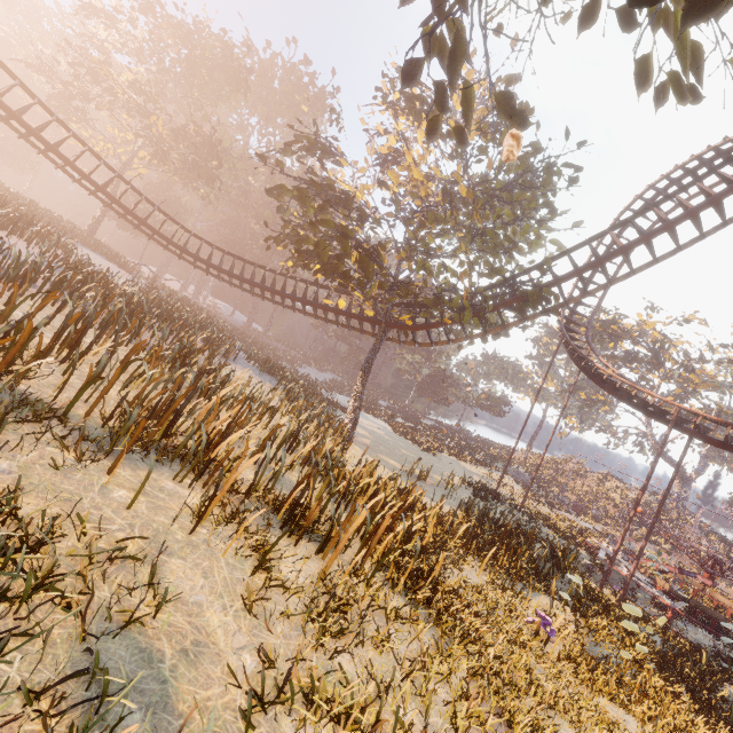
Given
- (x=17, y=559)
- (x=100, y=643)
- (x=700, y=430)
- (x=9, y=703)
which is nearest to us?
(x=9, y=703)

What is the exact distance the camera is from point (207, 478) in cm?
598

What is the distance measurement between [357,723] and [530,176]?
22066 millimetres

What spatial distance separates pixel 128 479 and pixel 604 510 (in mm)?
54265

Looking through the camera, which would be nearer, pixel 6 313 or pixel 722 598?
pixel 6 313

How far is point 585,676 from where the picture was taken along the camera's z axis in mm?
8227

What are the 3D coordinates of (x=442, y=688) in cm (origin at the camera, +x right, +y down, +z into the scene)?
(100, 425, 484)

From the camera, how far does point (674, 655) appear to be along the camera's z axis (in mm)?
14539

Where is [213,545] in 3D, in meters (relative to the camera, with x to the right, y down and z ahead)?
(-2.00, 2.35, 4.80)

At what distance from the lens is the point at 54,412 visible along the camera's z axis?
16.1 ft

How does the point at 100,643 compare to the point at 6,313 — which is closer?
the point at 100,643

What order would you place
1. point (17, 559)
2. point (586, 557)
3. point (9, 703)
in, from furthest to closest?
point (586, 557), point (17, 559), point (9, 703)

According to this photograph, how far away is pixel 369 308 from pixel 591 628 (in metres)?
15.2

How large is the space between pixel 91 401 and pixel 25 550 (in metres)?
4.17

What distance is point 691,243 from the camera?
1505 centimetres

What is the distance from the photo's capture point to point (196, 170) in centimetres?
3594

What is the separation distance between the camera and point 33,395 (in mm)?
5395

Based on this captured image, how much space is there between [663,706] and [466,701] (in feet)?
23.0

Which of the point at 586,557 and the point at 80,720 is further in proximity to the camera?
the point at 586,557

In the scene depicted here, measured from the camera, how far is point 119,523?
13.5 ft

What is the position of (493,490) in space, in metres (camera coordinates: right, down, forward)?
(8.63, 8.48, 25.00)

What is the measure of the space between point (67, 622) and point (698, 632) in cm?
2705

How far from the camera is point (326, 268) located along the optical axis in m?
17.1
